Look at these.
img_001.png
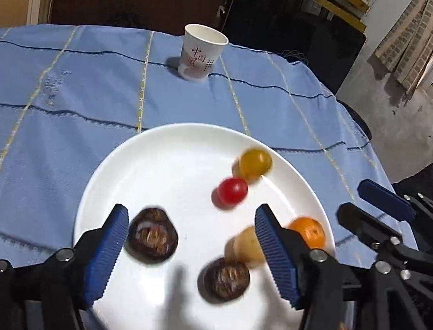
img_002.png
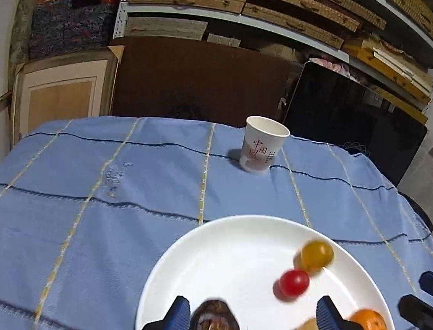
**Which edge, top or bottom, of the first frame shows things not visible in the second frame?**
bottom

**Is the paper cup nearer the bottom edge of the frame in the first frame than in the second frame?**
no

